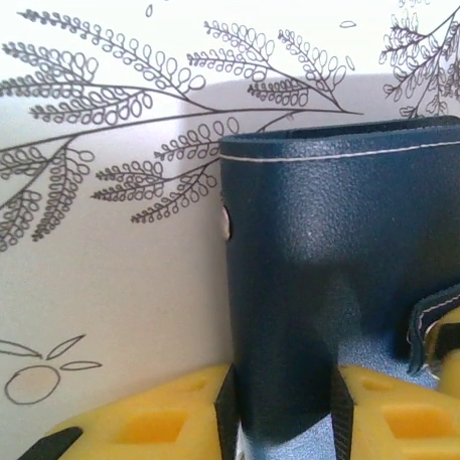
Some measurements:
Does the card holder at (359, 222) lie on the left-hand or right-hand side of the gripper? right
